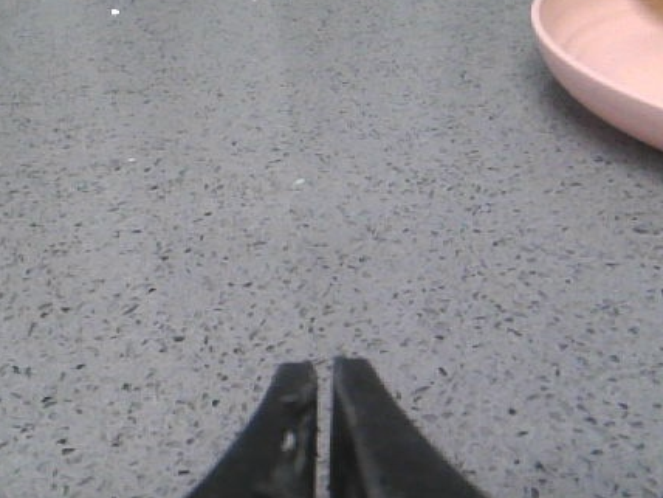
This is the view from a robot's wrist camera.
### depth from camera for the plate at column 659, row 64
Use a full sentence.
In this image, the depth of the plate at column 659, row 64 is roughly 0.331 metres.

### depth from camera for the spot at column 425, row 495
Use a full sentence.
In this image, the depth of the spot at column 425, row 495 is roughly 0.075 metres.

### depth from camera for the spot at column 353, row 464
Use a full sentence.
In this image, the depth of the spot at column 353, row 464 is roughly 0.084 metres.

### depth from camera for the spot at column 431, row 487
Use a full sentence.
In this image, the depth of the spot at column 431, row 487 is roughly 0.077 metres.

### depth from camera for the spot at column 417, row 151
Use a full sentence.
In this image, the depth of the spot at column 417, row 151 is roughly 0.279 metres.

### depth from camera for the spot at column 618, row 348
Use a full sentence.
In this image, the depth of the spot at column 618, row 348 is roughly 0.194 metres.

